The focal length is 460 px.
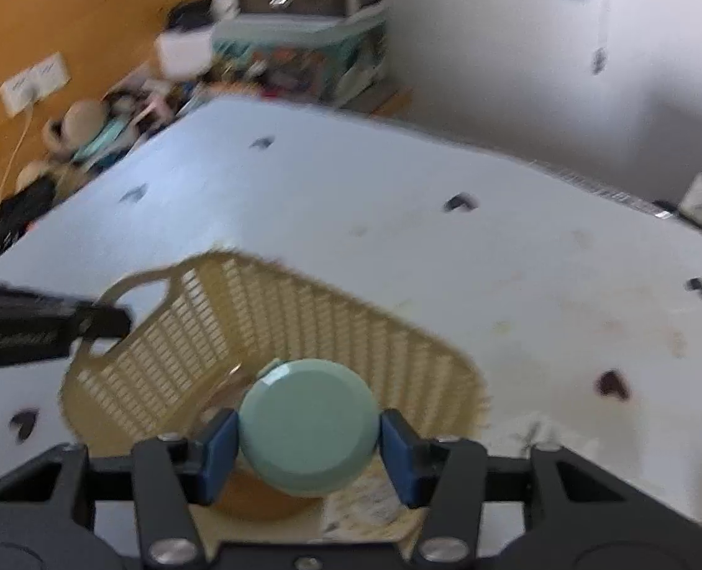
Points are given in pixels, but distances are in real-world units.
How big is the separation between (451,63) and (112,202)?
932mm

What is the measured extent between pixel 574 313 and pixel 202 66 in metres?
1.086

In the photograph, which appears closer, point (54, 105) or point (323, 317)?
point (323, 317)

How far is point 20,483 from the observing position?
0.063 meters

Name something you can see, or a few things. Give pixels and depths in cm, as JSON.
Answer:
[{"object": "green disc", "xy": [307, 436], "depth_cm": 12.0}]

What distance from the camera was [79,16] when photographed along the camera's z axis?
84.4cm

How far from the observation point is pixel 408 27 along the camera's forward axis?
1.064 metres

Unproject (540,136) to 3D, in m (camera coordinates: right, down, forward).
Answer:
(0.488, -0.380, 1.066)

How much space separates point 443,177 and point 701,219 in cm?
44.9

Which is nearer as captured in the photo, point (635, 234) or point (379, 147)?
point (635, 234)

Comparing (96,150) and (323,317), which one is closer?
(323,317)

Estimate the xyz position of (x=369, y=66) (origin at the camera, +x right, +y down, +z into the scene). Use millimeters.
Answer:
(55, -563, 1094)

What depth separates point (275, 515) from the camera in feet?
0.771

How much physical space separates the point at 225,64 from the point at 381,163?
2.529ft

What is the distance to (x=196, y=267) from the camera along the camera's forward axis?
0.841 feet

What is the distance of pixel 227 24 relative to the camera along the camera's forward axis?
0.973 m

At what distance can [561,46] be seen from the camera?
88.8 cm

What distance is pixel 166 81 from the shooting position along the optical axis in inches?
45.29
